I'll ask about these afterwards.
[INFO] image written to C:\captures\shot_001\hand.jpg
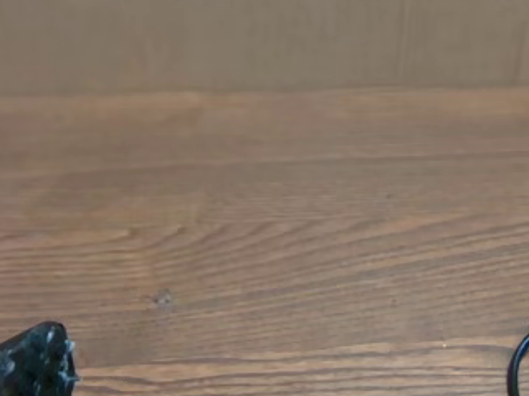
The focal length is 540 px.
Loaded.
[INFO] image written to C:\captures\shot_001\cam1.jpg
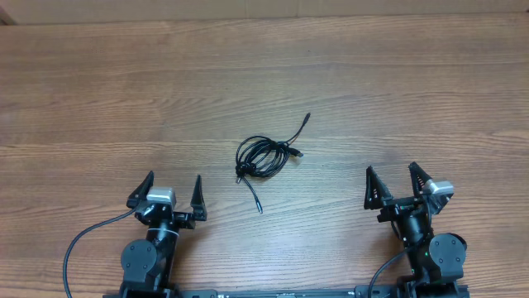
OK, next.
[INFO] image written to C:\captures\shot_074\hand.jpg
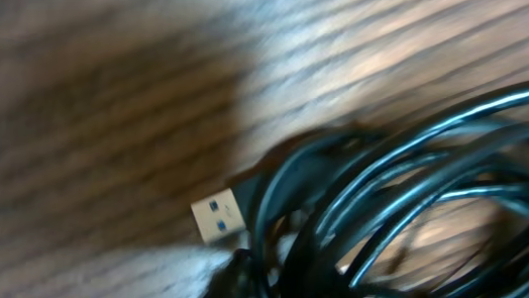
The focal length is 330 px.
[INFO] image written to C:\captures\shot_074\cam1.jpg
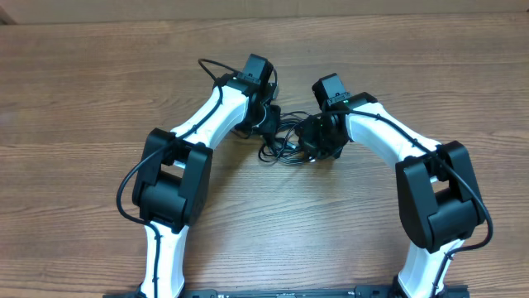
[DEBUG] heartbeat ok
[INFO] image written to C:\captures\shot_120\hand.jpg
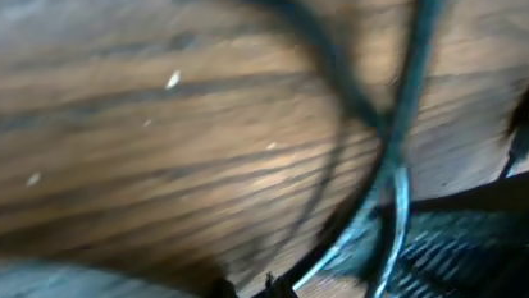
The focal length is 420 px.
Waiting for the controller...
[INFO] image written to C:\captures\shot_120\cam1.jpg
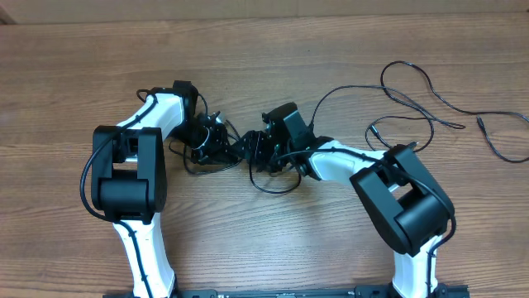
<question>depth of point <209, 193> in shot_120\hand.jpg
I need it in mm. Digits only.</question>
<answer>70</answer>
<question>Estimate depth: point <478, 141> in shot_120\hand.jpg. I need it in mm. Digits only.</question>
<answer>151</answer>
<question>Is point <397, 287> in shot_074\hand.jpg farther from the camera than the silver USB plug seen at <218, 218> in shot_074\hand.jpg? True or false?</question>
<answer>True</answer>
